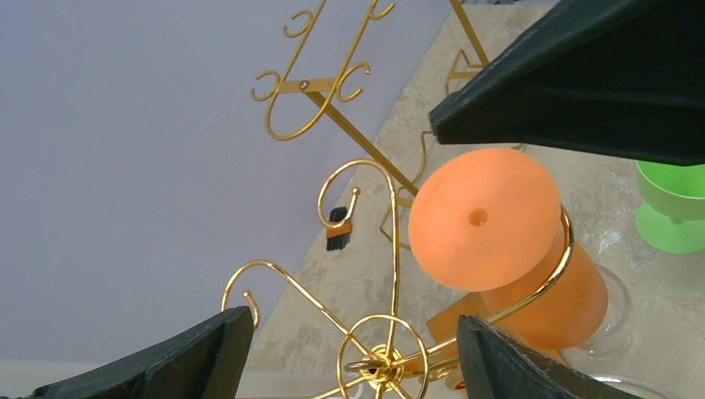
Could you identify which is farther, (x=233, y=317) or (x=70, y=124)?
(x=70, y=124)

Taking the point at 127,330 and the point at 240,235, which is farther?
the point at 240,235

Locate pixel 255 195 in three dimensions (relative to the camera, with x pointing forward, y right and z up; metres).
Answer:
(0.636, -0.159, 0.006)

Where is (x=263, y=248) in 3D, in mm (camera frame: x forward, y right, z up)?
(691, -161, -89)

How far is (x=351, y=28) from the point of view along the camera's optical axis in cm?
63.8

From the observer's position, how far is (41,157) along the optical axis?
41.5 centimetres

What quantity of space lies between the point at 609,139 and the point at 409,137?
0.510 m

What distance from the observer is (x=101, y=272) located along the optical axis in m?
0.510

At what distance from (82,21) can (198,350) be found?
0.430m

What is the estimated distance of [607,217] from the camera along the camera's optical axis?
0.439 meters

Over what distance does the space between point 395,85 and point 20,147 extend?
0.515 metres

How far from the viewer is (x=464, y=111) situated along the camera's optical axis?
0.119 m

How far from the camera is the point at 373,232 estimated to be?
59.8 centimetres

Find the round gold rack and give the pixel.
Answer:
(382, 362)

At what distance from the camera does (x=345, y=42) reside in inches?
25.25

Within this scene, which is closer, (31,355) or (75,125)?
(31,355)

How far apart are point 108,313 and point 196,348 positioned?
0.535 m

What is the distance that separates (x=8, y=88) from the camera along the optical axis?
376mm
